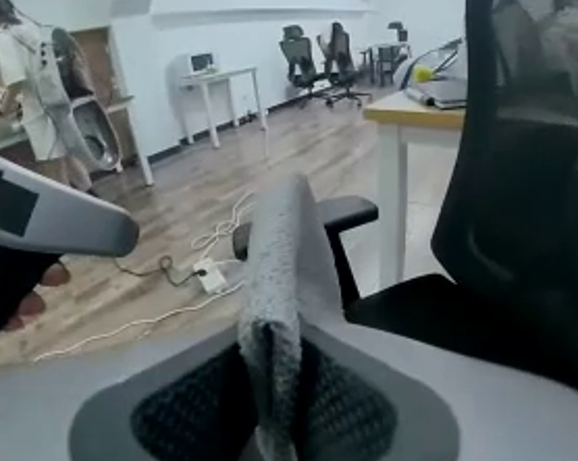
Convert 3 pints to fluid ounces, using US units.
48 fluid ounces

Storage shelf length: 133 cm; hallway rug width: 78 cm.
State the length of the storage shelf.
133 cm

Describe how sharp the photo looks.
The photo is rather soft and low in detail, with the background looking blurry.

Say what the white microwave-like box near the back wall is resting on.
It is resting on a small white table.

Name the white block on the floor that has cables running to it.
It looks like a power strip.

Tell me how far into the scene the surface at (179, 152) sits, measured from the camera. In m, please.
3.11 m.

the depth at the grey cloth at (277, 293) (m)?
0.10 m.

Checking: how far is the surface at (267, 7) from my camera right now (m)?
3.34 m.

